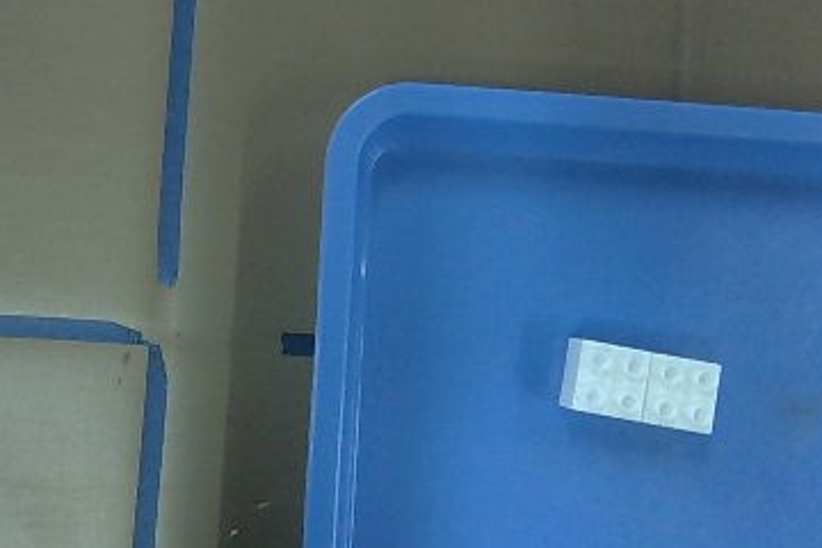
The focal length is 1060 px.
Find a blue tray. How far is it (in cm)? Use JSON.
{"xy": [498, 535], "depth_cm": 49.0}
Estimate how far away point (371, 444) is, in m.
0.49
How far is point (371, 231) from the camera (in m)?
0.49
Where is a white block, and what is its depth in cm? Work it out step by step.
Position in the image: (610, 380)
Edge pixels: (565, 372), (716, 399)
Apparent size = √((716 − 565)² + (399 − 372)²) = 153 px
Actual size ≈ 6.9 cm
Distance from the camera = focal length × actual size ÷ apparent size = 1060 × 6.9 ÷ 153 = 47.8 cm
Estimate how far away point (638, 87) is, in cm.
50.5
